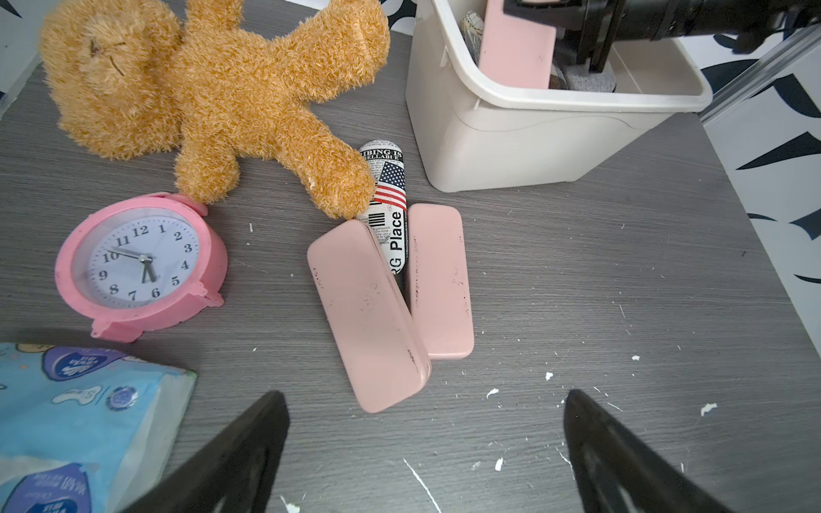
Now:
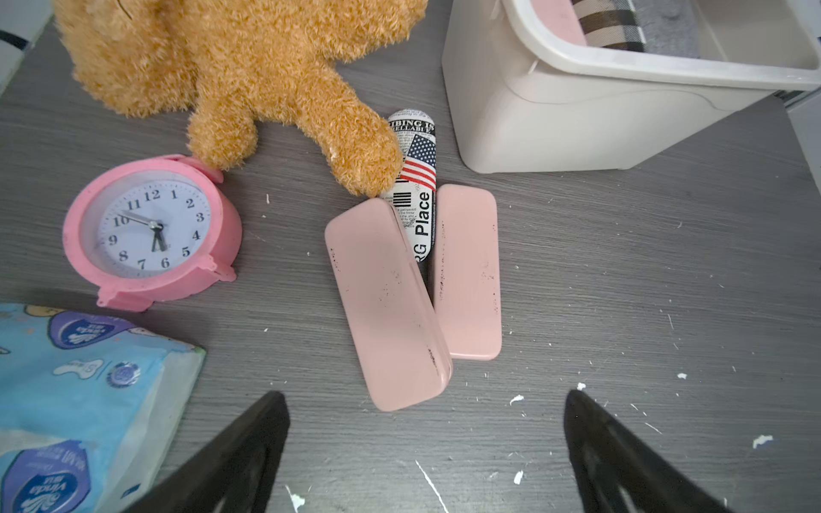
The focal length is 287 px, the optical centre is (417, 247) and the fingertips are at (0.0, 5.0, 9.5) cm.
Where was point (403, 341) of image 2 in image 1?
[384, 346]
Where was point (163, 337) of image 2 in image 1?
[155, 364]
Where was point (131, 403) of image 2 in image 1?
[130, 424]
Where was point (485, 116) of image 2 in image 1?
[445, 144]
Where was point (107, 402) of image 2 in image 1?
[107, 425]
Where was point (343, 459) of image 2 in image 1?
[335, 464]
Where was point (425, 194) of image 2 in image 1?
[397, 213]
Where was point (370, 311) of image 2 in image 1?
[353, 321]
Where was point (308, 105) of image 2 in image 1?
[287, 141]
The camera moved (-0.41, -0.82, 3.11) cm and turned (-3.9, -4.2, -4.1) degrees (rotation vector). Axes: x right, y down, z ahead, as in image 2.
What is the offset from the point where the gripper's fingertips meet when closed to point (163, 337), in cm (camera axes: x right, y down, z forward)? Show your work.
Same point in image 1: (155, 364)
Lens distortion: small
Without the rotation = (155, 364) rotated by (3.9, 4.2, 4.1) degrees = (190, 319)
Disparity in x = 190 − 163 = 27 px
Pixels from centre = 190 − 417 = -227 px
Depth = (focal length × move right − pixels from centre × move ahead) ÷ disparity = (287 × (-0.41) − (-227) × 3.11) ÷ 27 = (-117.67 − (-705.97)) ÷ 27 = 588.3 ÷ 27 = 21.8 cm
Right of the camera ≈ -19.4 cm
Down from the camera ≈ 6.5 cm
From the fingertips = (right, down, depth) − fingertips = (-19.4, 6.5, 21.8) − (0.0, 5.0, 9.5) = (-19.4, 1.5, 12.3) cm
Between the fingers? no
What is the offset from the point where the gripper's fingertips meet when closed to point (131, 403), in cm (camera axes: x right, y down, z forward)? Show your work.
Same point in image 1: (130, 424)
Lens distortion: small
Without the rotation = (130, 424) rotated by (3.9, 4.2, 4.1) degrees = (168, 370)
Disparity in x = 168 − 131 = 37 px
Pixels from centre = 168 − 417 = -249 px
Depth = (focal length × move right − pixels from centre × move ahead) ÷ disparity = (287 × (-0.41) − (-249) × 3.11) ÷ 37 = (-117.67 − (-774.39)) ÷ 37 = 656.72 ÷ 37 = 17.7 cm
Right of the camera ≈ -17.8 cm
Down from the camera ≈ 9.1 cm
From the fingertips = (right, down, depth) − fingertips = (-17.8, 9.1, 17.7) − (0.0, 5.0, 9.5) = (-17.8, 4.1, 8.2) cm
Between the fingers? no
